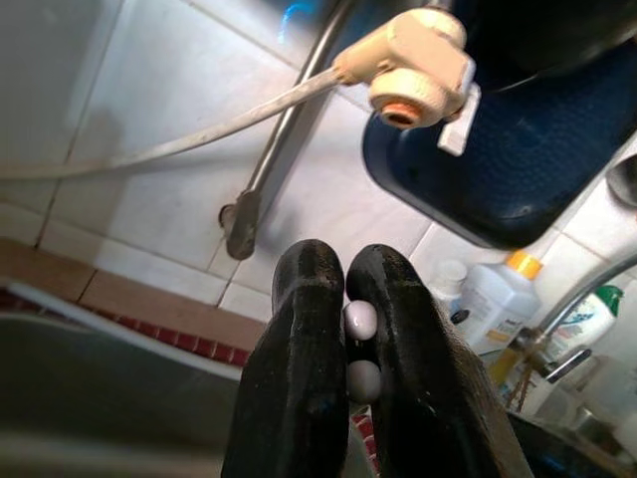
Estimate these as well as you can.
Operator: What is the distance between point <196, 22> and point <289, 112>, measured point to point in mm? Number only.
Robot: 110
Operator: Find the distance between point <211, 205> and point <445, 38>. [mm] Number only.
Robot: 285
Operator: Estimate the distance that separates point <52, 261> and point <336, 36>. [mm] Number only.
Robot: 346
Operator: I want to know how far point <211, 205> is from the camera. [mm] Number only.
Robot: 416
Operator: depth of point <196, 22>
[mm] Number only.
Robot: 347
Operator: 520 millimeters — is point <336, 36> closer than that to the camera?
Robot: Yes.
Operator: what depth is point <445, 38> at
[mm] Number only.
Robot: 205
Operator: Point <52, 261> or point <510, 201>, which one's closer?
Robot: point <52, 261>
